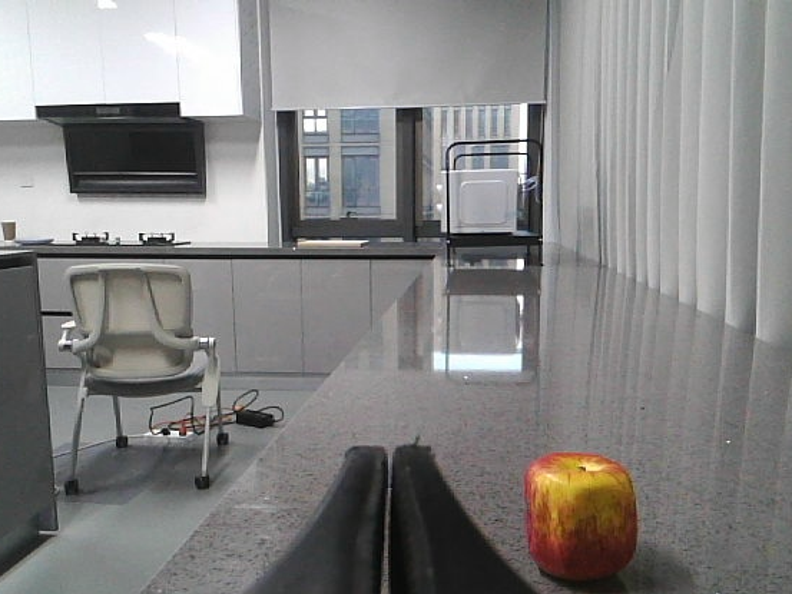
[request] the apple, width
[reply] In reality, the apple is 0.062 m wide.
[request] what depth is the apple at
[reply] The apple has a depth from the camera of 0.395 m.
